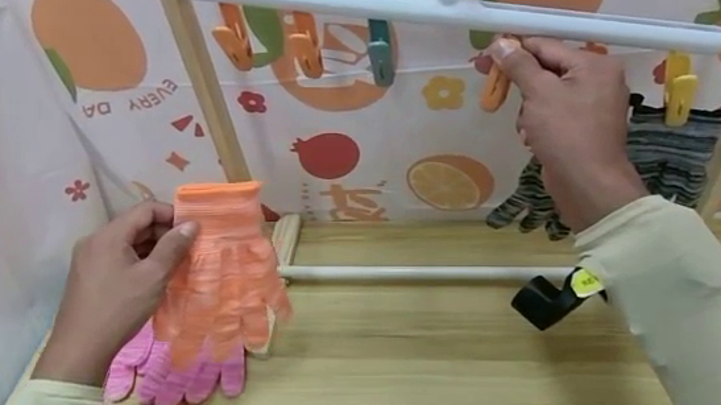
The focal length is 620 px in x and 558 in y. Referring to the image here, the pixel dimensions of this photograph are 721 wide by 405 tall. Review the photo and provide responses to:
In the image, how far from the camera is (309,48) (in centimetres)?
44.5

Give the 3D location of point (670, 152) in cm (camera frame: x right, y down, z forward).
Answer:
(23.9, -4.3, 47.8)

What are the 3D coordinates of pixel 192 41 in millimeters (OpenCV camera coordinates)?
(-126, -133, 456)

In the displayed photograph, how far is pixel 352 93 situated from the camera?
24.43 inches

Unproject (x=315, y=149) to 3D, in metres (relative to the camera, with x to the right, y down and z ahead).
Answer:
(-0.050, -0.065, 0.683)

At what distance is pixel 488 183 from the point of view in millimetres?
729

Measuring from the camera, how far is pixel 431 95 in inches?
24.46

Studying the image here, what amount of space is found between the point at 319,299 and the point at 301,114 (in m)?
0.217

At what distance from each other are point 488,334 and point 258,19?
0.405 meters

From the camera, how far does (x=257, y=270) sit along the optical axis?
0.521m

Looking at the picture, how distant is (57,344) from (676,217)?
1.234ft

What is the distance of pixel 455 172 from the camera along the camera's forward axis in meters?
0.708

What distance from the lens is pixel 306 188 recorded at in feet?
2.429

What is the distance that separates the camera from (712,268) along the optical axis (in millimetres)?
325

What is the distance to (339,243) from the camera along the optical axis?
76.0cm
